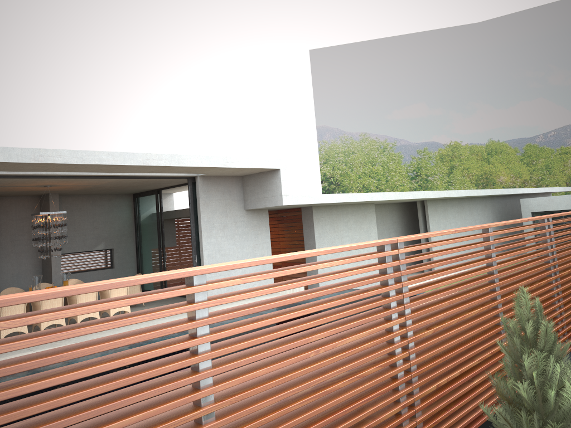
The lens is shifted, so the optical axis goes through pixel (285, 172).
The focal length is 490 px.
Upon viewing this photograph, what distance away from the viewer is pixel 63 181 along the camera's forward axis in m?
11.3

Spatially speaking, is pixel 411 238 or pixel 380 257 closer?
pixel 380 257

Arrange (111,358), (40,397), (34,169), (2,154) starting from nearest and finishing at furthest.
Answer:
(40,397) → (111,358) → (2,154) → (34,169)

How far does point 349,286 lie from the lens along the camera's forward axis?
132 inches

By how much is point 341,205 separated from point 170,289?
14.0 metres

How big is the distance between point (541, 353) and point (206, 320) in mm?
2388

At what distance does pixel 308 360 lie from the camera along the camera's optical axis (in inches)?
123

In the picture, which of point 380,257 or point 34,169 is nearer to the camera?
point 380,257

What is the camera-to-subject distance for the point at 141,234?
15.9 meters

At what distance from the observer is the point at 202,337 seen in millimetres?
2496

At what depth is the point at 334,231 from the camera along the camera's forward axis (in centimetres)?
1584

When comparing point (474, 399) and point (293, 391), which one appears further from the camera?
point (474, 399)

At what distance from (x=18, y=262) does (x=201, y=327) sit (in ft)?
43.3

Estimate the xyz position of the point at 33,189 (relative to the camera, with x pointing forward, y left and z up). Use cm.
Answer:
(1245, 637, -43)

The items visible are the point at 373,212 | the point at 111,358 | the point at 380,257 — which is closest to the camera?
the point at 111,358

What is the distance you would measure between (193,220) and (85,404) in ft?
33.8

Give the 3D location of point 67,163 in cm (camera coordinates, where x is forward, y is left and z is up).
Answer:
(865, 382, 17)

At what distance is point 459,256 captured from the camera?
15.4 ft

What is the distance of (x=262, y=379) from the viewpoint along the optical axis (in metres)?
2.84

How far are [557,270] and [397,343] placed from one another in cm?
375

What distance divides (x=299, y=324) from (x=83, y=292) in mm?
1394

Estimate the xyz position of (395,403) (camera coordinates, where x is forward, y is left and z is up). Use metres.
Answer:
(3.65, -0.81, -1.71)

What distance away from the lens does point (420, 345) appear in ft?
12.8
